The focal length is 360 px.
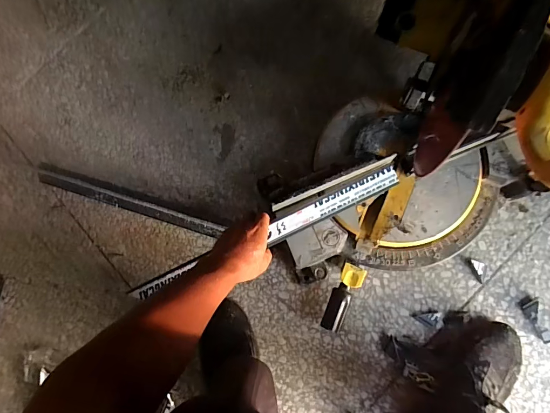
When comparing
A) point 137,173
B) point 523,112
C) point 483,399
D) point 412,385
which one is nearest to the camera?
point 523,112

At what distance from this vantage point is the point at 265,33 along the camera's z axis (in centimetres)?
75.6

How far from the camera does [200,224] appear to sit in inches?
26.81

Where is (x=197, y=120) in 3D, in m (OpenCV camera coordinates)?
(-0.156, -0.173, 0.719)

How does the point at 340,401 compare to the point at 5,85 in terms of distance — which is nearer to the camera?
the point at 340,401

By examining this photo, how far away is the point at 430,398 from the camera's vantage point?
57.9 centimetres

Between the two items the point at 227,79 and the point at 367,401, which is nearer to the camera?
the point at 367,401

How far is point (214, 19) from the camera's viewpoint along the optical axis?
0.76m

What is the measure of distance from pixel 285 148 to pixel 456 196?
314 mm

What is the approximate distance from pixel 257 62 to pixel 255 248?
41.0cm

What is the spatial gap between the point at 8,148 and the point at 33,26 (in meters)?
0.27

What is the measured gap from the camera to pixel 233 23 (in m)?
0.76

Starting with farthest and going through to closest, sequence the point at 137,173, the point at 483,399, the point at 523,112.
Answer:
the point at 137,173 → the point at 483,399 → the point at 523,112

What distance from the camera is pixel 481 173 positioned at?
0.61 m

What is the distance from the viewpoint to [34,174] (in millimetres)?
680

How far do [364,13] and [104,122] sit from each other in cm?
57.1

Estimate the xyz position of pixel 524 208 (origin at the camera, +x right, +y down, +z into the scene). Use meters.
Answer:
(0.445, 0.004, 0.663)

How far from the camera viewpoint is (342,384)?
2.069ft

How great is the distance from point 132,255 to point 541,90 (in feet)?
2.15

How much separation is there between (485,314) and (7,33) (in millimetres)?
1072

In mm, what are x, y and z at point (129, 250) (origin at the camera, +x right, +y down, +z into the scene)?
(-281, 84, 685)

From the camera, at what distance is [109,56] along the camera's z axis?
2.411ft
